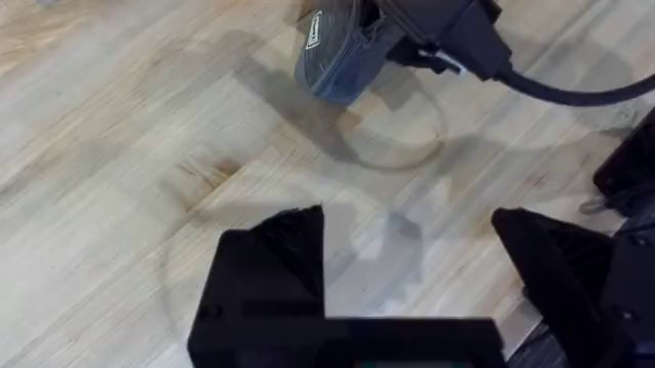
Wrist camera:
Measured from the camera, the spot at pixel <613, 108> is forty-nine centimetres away.
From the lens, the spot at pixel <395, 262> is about forty-two centimetres away.
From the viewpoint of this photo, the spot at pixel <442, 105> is forty-five centimetres away.
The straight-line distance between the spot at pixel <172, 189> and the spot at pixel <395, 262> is twenty-five centimetres.
